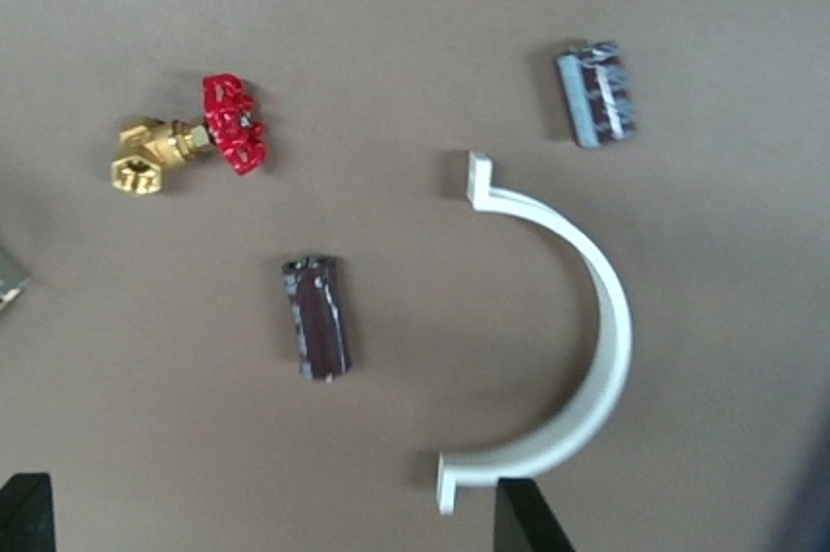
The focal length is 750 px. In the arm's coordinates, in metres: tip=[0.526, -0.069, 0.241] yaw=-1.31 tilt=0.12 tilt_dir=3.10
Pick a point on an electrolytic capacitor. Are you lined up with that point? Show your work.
Electrolytic capacitor: pixel (321, 315)
Where the gripper would land: (316, 260)
Offset right in the image ~ 0.003 m
Offset up in the image ~ -0.029 m
Image right, in the arm's axes = (cos(yaw), sin(yaw)) = (cos(-1.31), sin(-1.31)) = (0.258, -0.966)
Image up, in the arm's axes = (-sin(yaw), cos(yaw)) = (0.966, 0.258)
Move = offset right * image right + offset up * image up = 0.003 * (0.258, -0.966) + (-0.029) * (0.966, 0.258) = (-0.027, -0.010) m
Goal = tip + move = (0.526, -0.069) + (-0.027, -0.010) = (0.499, -0.079) m
Length of the move = sqrt((-0.027)**2 + (-0.010)**2) = 0.029 m
Lined up (within 0.02 m)? 0.029 >= 0.02, so no
